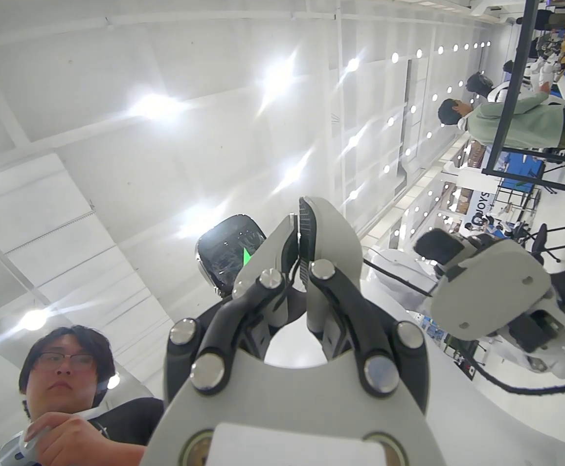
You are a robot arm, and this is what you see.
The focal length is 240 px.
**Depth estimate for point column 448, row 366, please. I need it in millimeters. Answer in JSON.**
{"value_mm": 369}

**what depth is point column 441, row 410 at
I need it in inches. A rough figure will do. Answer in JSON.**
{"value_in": 13}

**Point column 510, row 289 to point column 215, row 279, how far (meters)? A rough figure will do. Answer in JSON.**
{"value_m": 0.45}

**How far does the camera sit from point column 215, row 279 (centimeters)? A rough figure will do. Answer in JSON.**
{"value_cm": 48}

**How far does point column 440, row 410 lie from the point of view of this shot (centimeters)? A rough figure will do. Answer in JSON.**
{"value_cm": 33}

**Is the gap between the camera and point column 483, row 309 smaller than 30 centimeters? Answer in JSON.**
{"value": true}

